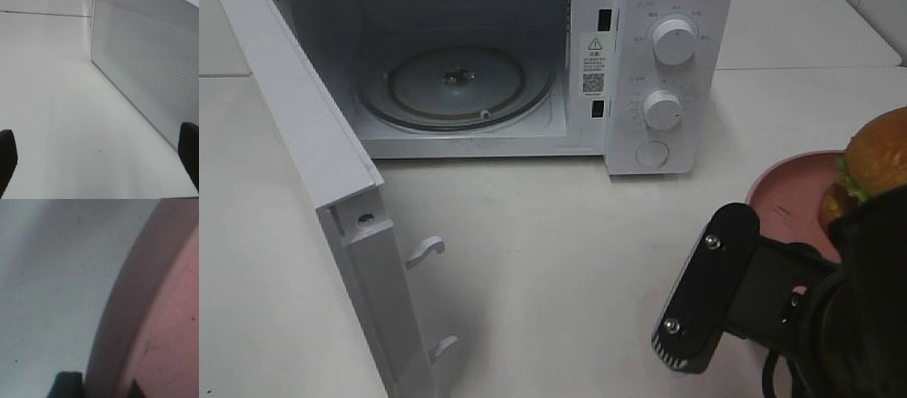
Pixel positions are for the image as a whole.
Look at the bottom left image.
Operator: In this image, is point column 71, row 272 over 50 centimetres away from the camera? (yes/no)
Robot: no
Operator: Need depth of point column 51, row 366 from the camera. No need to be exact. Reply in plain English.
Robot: 25 centimetres from the camera.
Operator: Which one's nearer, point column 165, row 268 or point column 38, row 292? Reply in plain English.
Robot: Point column 165, row 268 sits closer.
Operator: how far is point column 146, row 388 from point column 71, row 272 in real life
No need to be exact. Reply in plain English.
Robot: It comes to 13 centimetres.
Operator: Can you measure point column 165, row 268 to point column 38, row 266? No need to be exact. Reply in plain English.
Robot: They're about 15 centimetres apart.
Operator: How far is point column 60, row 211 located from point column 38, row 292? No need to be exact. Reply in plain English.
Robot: Close to 4 centimetres.
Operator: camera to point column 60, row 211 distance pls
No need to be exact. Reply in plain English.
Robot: Roughly 23 centimetres.
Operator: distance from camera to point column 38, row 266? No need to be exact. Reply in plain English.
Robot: I'd estimate 23 centimetres.
